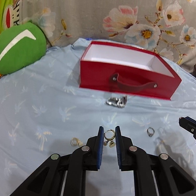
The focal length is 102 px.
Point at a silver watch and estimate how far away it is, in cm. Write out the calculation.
Location: (117, 101)
Opposite edges: (106, 103), (126, 101)
Apparent size = √((126 - 106)² + (103 - 101)²) = 20 px
Physical size ≈ 5.5 cm
Distance = focal length × physical size / apparent size = 102 × 5.5 / 20 = 28.1 cm
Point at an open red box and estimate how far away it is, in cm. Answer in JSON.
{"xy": [125, 75], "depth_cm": 26.4}
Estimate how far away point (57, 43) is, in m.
0.478
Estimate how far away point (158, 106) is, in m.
0.286
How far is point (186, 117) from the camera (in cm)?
16.4
